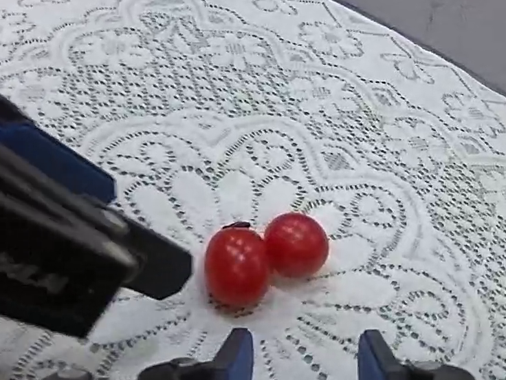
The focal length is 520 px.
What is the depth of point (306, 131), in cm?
32.2
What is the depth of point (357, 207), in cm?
28.9
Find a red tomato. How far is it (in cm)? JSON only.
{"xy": [298, 244], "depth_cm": 22.8}
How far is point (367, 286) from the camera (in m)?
0.25
